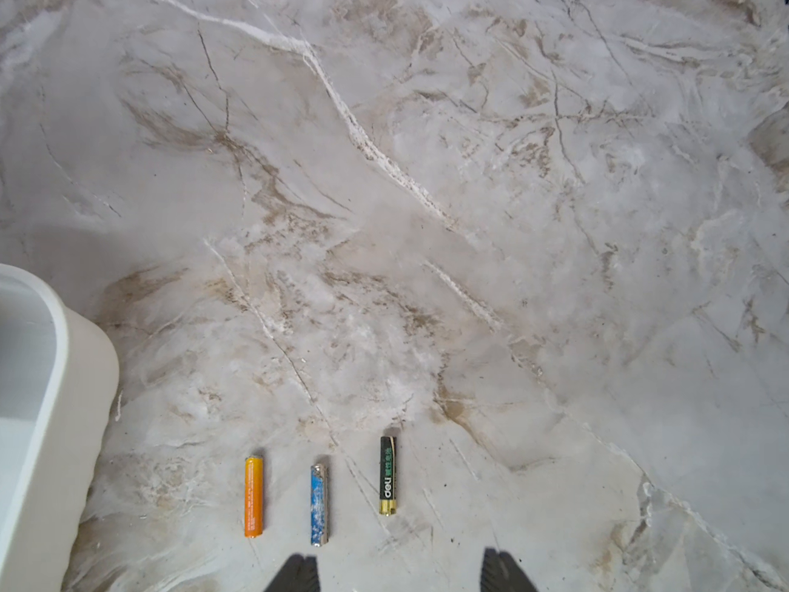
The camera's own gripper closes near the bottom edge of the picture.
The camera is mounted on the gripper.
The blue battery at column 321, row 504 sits 16.2 centimetres from the gripper's fingertips.
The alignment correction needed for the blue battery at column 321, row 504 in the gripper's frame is 5.0 centimetres to the left and 10.3 centimetres down.
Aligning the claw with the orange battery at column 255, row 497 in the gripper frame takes 9.0 centimetres to the left and 9.9 centimetres down.
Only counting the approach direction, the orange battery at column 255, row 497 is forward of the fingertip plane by 11.7 centimetres.
